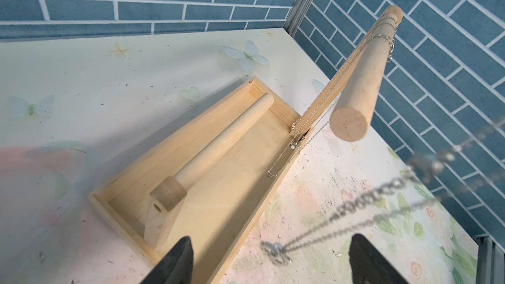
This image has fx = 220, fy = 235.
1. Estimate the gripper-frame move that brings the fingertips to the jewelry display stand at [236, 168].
Left by 5.3 cm, down by 13.4 cm and forward by 20.1 cm.
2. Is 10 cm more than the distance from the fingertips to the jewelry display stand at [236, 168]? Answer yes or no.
No.
